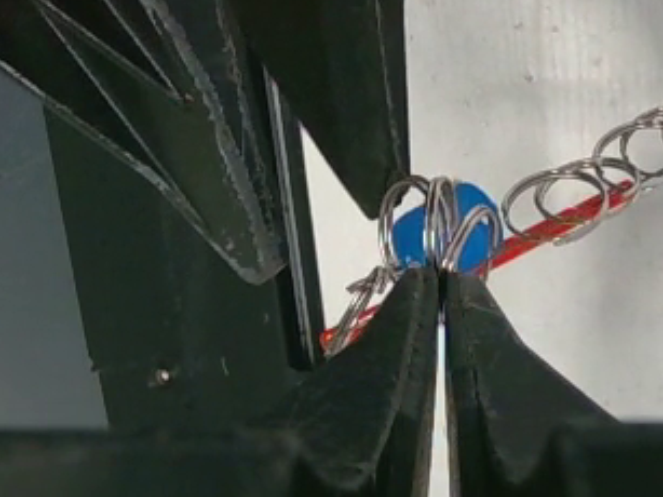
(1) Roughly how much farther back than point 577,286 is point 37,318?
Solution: Point 37,318 is farther by 18.7 cm.
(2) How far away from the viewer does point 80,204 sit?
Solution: The depth is 46.1 cm.
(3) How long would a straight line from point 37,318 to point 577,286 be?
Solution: Around 31.8 cm, point to point.
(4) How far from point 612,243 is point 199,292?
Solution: Around 20.9 cm.
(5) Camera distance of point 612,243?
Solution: It's 30.7 cm away.
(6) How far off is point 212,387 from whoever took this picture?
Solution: Its depth is about 44.3 cm.
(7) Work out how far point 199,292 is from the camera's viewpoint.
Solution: Somewhere near 43.0 cm.
